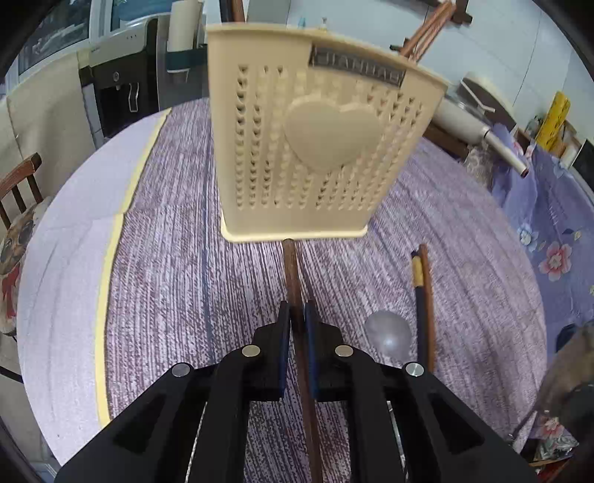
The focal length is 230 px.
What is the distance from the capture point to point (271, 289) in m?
0.162

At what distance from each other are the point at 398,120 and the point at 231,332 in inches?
6.64

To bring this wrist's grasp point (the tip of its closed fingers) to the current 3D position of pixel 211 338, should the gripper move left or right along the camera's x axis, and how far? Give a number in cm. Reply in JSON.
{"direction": "left", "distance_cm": 5.6}

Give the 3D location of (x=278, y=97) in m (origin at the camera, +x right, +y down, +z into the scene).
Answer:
(-0.009, -0.073, 0.092)

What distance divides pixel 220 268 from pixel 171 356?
0.075 meters

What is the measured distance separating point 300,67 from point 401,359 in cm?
19.2

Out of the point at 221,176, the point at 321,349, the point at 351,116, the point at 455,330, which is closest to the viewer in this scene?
the point at 321,349

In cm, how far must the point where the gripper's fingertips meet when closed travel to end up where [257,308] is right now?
3.5

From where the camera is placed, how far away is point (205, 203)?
0.199 meters

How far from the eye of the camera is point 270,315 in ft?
0.492

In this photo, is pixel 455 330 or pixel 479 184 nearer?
pixel 455 330

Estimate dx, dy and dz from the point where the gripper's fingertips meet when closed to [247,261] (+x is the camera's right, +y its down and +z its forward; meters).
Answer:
(-0.039, -0.026, 0.041)

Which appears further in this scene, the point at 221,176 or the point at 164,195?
the point at 164,195

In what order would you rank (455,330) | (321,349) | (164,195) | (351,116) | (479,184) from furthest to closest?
1. (479,184)
2. (164,195)
3. (455,330)
4. (351,116)
5. (321,349)

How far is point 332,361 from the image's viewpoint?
0.238 feet

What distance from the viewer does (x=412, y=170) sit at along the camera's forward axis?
311mm

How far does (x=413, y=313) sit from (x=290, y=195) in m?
0.136

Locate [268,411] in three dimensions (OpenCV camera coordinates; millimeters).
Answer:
(-17, 98, 112)

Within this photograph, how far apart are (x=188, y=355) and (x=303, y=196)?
0.439 ft

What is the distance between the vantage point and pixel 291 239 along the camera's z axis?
0.189 meters

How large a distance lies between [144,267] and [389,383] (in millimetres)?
178

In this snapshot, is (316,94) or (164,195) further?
(164,195)

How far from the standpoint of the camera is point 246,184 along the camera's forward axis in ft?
0.450

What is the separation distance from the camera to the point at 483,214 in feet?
0.964

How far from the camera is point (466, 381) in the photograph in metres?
0.133

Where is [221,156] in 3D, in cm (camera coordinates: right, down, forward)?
(-4.3, -5.3, 11.7)

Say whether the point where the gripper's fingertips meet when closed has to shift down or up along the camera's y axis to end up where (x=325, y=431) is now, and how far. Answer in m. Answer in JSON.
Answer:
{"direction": "down", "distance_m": 0.079}
